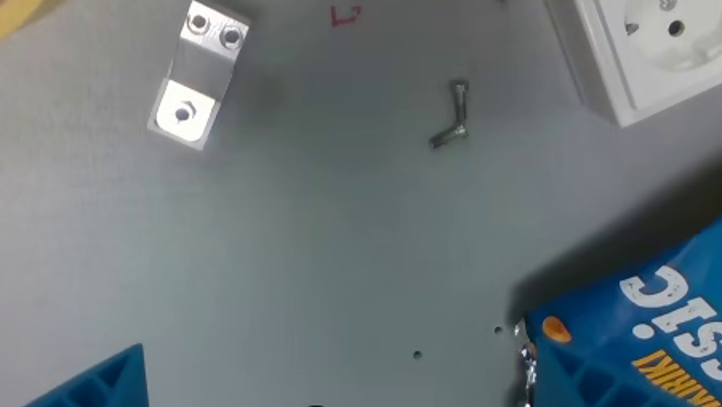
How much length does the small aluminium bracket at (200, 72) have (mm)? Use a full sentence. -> Lengthwise, the small aluminium bracket at (200, 72) comes in at around 52mm.
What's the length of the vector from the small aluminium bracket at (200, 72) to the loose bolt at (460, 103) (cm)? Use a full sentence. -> Taking depth into account, the small aluminium bracket at (200, 72) and the loose bolt at (460, 103) are 9.9cm apart.
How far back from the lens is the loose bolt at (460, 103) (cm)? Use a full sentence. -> From the lens, the loose bolt at (460, 103) is about 37.3cm away.
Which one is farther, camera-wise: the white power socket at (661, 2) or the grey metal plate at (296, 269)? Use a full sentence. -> Comparing how far the white power socket at (661, 2) and the grey metal plate at (296, 269) are from the camera, the farther is the grey metal plate.
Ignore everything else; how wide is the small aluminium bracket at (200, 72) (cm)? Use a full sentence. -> Side to side, the width of the small aluminium bracket at (200, 72) is about 2.2cm.
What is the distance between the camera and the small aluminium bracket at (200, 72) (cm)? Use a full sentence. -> The distance between the lens and the small aluminium bracket at (200, 72) is 35.0cm.
